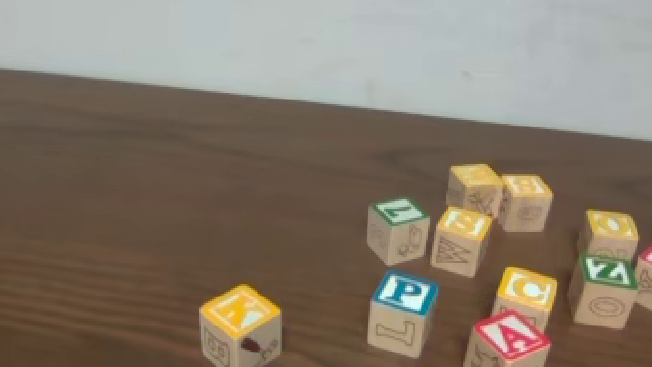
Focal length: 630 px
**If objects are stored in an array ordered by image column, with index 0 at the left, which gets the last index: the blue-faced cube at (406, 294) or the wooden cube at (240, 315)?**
The blue-faced cube.

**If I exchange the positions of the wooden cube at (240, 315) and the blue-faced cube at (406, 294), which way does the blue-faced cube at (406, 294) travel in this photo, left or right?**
Left.

